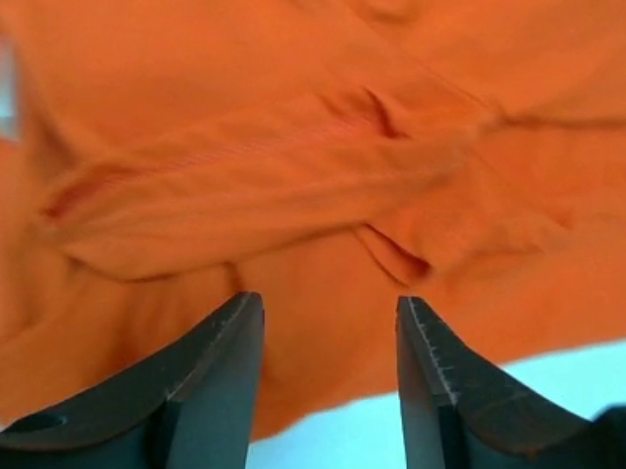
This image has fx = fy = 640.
<question>Which would the camera see as farther away: point column 483, row 402 or the bunched orange cloth near column 378, row 87?</question>
<answer>the bunched orange cloth near column 378, row 87</answer>
<question>Quick one: depth of point column 194, row 363? No need to be exact.</question>
<answer>100 mm</answer>
<question>Range to point column 349, row 141? No need to be exact.</question>
<answer>241 mm</answer>
